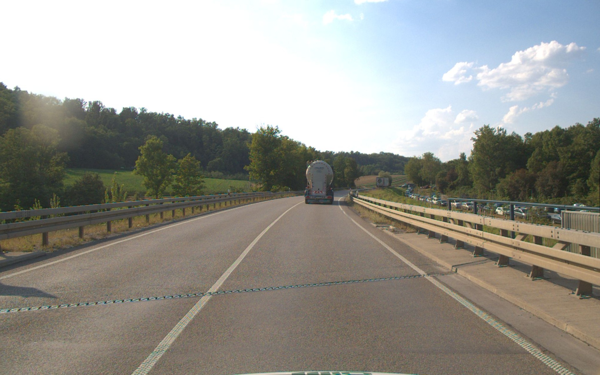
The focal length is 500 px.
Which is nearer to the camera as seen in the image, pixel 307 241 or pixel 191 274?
pixel 191 274

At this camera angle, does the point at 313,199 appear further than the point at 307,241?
Yes

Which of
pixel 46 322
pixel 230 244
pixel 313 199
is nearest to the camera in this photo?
pixel 46 322

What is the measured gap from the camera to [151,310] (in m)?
6.30

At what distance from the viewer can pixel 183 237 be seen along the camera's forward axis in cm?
1511

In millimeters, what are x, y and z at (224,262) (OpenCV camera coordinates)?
(-1667, 1541, 10523)

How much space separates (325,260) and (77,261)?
5.20m

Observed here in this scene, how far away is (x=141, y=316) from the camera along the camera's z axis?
6.00 metres

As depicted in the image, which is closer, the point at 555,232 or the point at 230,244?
the point at 555,232

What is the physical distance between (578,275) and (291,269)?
16.4ft

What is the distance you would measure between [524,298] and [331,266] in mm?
4035

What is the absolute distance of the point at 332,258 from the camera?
11.2 m

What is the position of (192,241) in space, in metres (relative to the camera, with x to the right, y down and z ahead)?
(-3.16, 1.52, 14.25)

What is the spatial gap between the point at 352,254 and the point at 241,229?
6.90 m

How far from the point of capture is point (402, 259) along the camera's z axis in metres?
11.1

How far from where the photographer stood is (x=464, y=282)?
27.6ft

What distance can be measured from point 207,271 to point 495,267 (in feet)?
17.3

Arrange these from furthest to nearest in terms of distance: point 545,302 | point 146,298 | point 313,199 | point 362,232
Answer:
point 313,199
point 362,232
point 146,298
point 545,302

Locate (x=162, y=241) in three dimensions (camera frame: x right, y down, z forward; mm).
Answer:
(-3981, 1518, 14142)

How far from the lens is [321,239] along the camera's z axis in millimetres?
14884

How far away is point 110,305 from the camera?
21.5 feet

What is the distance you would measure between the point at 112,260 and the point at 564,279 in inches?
335

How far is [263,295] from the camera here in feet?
23.9
